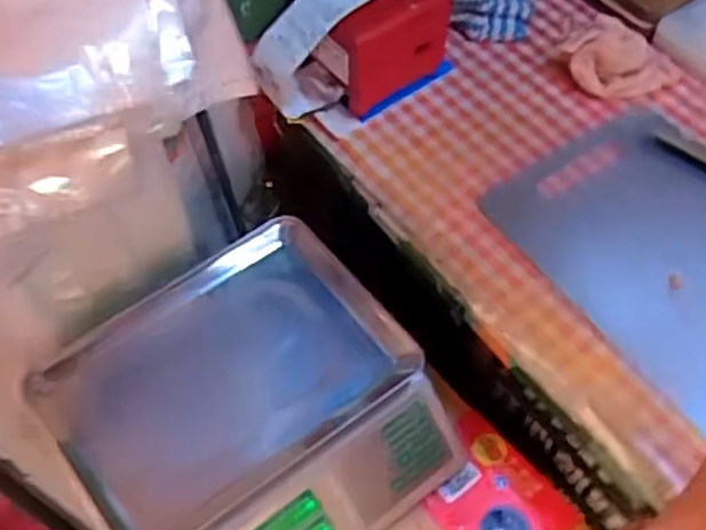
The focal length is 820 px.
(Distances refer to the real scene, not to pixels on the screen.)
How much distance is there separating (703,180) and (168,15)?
0.608 metres

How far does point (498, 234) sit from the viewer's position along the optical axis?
809mm

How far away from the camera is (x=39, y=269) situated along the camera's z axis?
746 millimetres

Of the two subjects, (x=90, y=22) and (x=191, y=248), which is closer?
(x=90, y=22)

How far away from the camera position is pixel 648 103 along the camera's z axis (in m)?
0.930

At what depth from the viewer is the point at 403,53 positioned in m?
0.848

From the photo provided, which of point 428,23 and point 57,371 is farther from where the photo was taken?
point 428,23

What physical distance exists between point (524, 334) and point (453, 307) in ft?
0.346

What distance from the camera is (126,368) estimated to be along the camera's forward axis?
800 mm

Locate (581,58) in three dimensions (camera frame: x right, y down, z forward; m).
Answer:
(0.243, -0.219, 0.900)

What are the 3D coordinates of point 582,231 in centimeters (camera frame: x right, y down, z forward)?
(22.6, -3.2, 82.2)

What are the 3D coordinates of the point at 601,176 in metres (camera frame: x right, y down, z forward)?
(0.256, -0.090, 0.868)

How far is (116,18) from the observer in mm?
449

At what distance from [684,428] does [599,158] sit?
29.9 cm

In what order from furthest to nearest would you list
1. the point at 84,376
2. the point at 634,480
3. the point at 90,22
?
the point at 84,376
the point at 634,480
the point at 90,22

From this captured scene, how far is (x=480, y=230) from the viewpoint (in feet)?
2.674

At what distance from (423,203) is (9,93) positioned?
0.490m

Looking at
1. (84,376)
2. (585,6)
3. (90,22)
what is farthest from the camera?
(585,6)

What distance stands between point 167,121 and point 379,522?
0.431m

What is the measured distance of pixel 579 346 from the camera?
75.0cm

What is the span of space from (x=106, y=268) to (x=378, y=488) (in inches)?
13.64

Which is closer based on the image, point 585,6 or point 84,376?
point 84,376

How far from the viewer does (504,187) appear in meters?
0.832
